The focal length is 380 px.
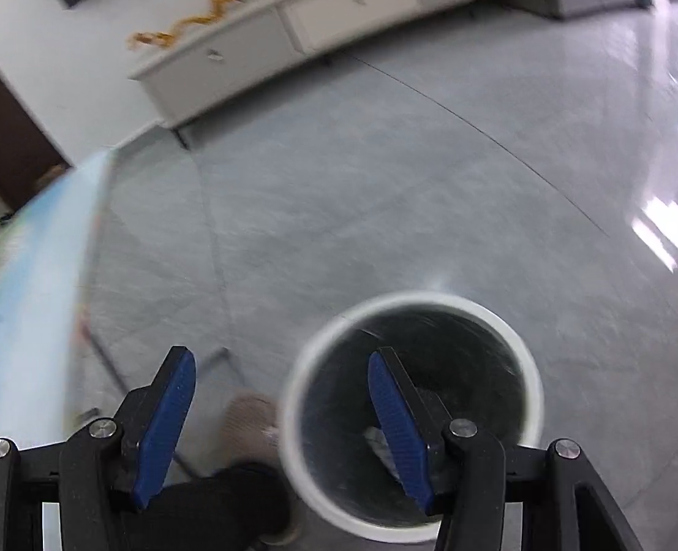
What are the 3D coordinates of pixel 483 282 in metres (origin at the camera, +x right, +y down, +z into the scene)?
(0.277, 0.015, 0.683)

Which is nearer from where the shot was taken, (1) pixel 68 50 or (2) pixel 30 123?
(1) pixel 68 50

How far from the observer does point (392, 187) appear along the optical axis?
909 millimetres

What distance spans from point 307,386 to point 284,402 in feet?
0.103

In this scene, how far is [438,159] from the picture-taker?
0.926 metres

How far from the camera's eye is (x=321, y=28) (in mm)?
1293

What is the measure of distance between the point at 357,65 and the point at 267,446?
1460 mm

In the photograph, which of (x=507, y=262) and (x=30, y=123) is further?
(x=30, y=123)

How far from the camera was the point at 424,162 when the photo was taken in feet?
3.064

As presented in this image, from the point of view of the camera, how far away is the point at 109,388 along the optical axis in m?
0.766

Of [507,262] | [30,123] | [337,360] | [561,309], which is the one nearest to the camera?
[337,360]

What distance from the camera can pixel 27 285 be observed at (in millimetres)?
307

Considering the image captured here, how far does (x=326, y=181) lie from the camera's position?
999 mm

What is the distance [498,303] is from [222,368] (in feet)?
1.815

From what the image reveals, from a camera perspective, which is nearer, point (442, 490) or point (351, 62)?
point (442, 490)

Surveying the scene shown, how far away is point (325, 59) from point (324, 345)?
1594 mm

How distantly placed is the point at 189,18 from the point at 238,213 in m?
1.037

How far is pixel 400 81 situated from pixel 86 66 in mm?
1386

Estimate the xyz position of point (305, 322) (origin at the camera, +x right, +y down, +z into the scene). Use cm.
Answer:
(-6.5, 9.3, 74.9)

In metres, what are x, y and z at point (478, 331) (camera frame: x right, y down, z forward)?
(0.146, 0.059, 0.372)

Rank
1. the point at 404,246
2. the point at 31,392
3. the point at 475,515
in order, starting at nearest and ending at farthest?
the point at 475,515 → the point at 31,392 → the point at 404,246

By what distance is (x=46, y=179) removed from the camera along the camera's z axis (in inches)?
73.25

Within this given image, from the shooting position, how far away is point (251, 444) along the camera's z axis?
0.555m
